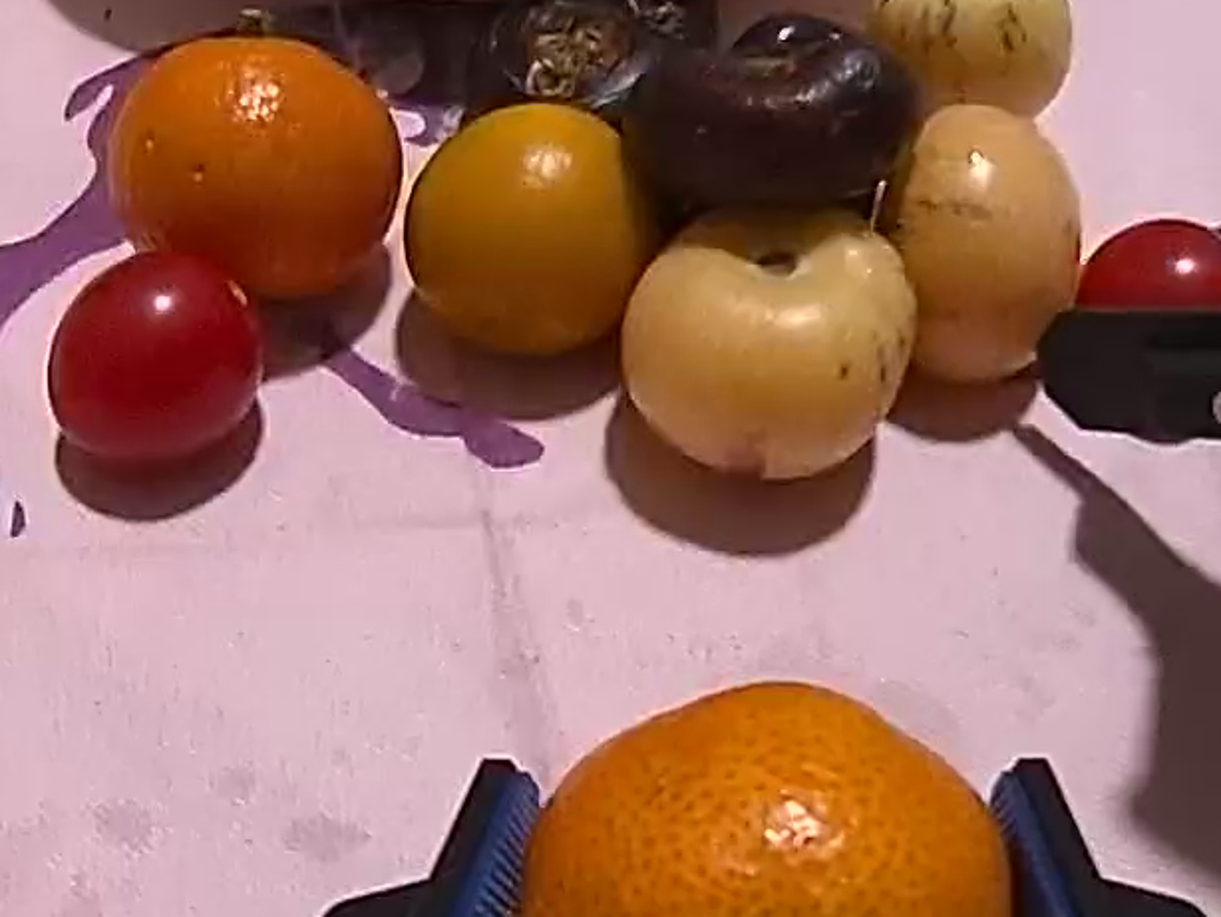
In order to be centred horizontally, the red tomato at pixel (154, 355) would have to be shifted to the right.
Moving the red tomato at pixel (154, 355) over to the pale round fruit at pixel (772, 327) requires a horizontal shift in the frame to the right.
